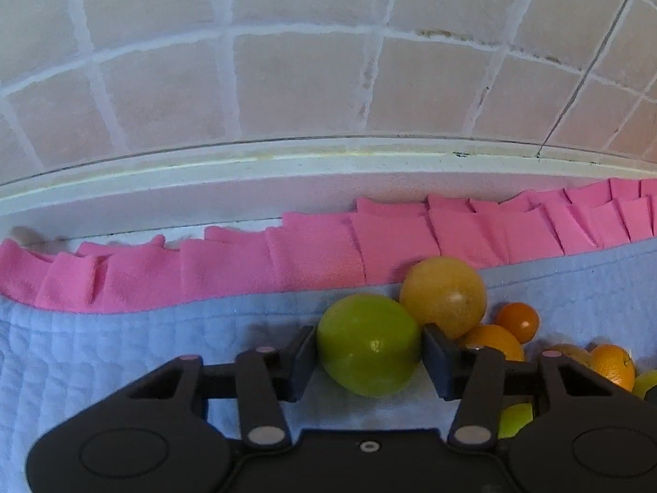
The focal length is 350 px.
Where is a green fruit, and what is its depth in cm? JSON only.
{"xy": [369, 345], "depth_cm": 12.6}
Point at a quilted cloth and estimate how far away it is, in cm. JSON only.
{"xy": [130, 343], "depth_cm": 13.6}
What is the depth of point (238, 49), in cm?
14.1
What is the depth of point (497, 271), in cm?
20.9
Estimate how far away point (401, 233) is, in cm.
21.4
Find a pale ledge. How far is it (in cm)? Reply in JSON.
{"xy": [272, 172], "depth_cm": 20.2}
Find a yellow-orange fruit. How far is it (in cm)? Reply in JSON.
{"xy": [442, 297], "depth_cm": 16.0}
